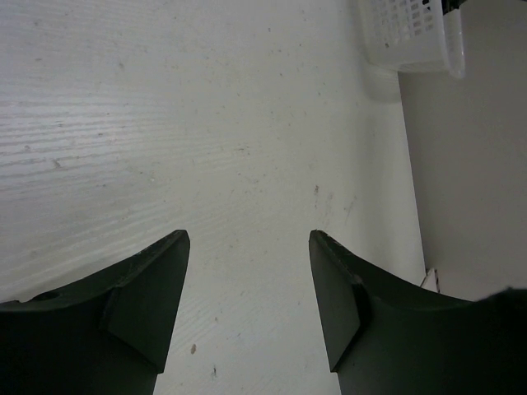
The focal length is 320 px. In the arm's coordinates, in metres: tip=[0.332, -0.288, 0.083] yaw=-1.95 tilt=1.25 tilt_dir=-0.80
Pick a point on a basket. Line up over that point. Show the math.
Basket: at (410, 37)
Spot straight below the gripper: (161, 241)
Error right in the picture ≈ 0.307 m
Error up in the picture ≈ 0.274 m
Picture right, in the arm's axes = (cos(yaw), sin(yaw)) = (cos(-1.95), sin(-1.95)) = (-0.370, -0.929)
Picture up, in the arm's axes = (-sin(yaw), cos(yaw)) = (0.929, -0.370)
Move = error right × picture right + error up × picture up = 0.307 × (-0.370, -0.929) + 0.274 × (0.929, -0.370) = (0.141, -0.387) m
New position = tip + move = (0.332, -0.288) + (0.141, -0.387) = (0.473, -0.675) m
Distance to move = √(0.141² + (-0.387)²) = 0.412 m
Lined up before the move (within 0.02 m)? 0.412 ≥ 0.02, so no
